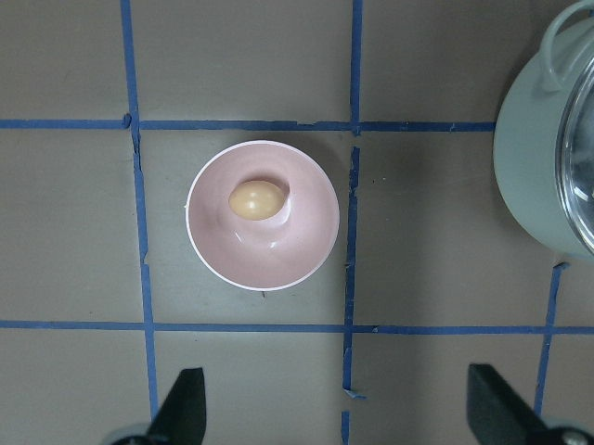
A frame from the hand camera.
To aim directly at the lid, the end effector must shift, in its own camera frame, up.
From the viewpoint of this photo, the pink bowl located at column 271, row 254 is 476 mm away.
Measured in the wrist cam image, the egg's vertical distance from the end effector's aim line is 50 mm up.
Depth-wise, along the approach, the egg lies in front of the fingers by 293 mm.
Along where the gripper points, the separation between its tips and the lid is 201 mm.
